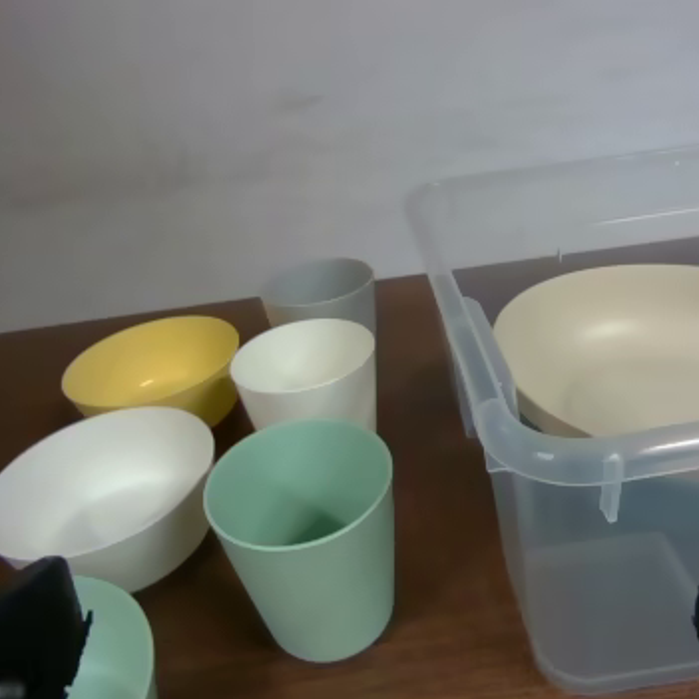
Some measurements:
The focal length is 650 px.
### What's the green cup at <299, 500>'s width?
63 millimeters.

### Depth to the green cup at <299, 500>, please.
297 millimeters.

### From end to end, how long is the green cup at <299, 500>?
97 millimeters.

